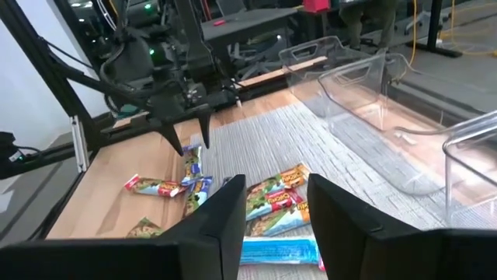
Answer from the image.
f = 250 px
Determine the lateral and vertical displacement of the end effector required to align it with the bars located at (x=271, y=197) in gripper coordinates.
Go 1.5 centimetres to the right and 14.7 centimetres down.
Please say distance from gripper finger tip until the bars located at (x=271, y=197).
26.0 centimetres in a straight line.
